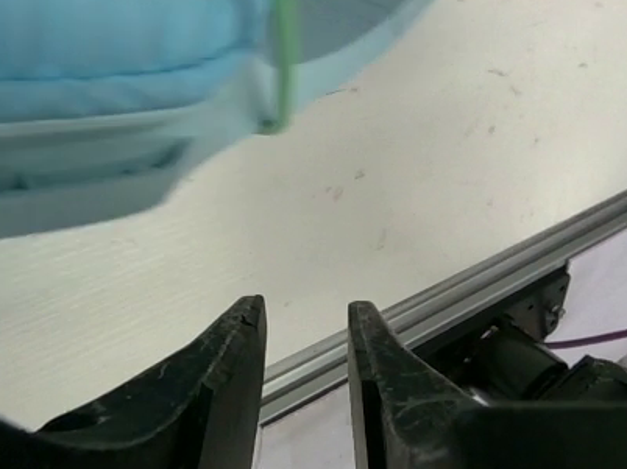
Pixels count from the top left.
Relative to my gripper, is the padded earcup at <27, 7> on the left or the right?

left

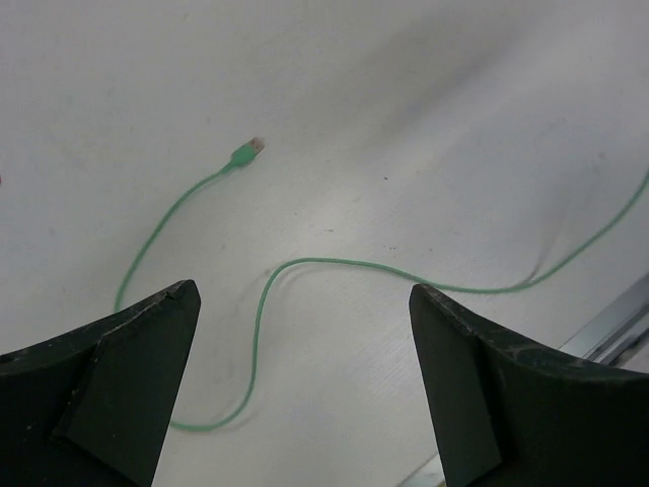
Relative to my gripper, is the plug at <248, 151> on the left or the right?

left

